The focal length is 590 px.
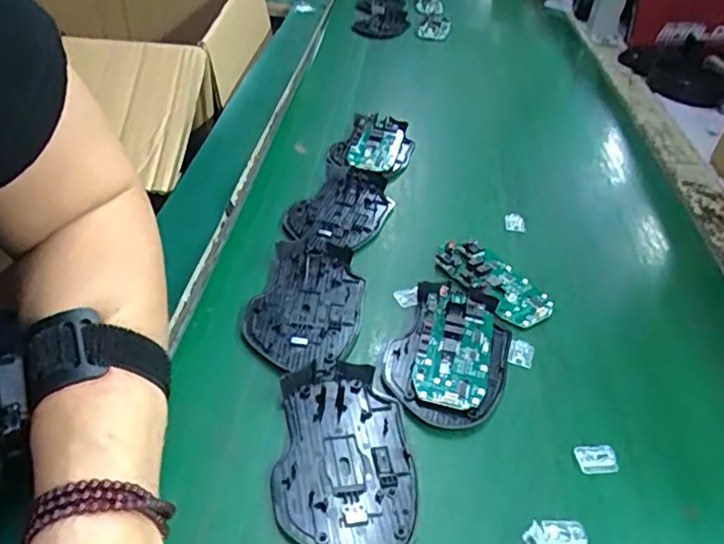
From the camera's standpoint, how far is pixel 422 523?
0.967 ft

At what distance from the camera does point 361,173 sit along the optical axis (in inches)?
19.80

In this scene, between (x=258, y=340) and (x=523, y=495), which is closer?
(x=523, y=495)

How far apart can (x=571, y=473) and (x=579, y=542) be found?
0.041 m

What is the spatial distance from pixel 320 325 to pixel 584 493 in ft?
0.596

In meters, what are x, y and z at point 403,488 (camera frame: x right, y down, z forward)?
(0.021, 0.113, 0.307)

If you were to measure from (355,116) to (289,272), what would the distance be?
21.1 cm

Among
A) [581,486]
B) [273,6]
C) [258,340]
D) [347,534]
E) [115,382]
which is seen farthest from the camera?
[273,6]

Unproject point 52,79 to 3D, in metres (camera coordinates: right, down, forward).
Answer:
(-0.129, -0.080, 0.245)

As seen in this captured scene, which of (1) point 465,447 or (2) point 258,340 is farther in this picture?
(2) point 258,340

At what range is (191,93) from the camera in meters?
0.510

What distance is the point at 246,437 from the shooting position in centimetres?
32.2

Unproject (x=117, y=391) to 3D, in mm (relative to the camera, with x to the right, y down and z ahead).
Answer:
(-103, 50, 247)

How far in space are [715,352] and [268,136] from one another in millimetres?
403

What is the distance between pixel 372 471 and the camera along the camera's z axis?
31.3cm

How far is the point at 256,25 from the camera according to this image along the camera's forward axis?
73.2 cm

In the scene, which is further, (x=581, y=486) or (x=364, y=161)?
(x=364, y=161)

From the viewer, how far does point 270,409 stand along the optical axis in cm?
33.6

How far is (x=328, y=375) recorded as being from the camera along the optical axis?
35.5 cm

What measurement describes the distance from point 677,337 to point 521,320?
118mm

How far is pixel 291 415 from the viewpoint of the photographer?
0.334 m

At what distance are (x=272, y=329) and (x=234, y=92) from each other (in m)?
0.302

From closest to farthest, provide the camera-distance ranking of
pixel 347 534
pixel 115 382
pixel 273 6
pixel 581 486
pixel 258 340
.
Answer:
pixel 115 382, pixel 347 534, pixel 581 486, pixel 258 340, pixel 273 6
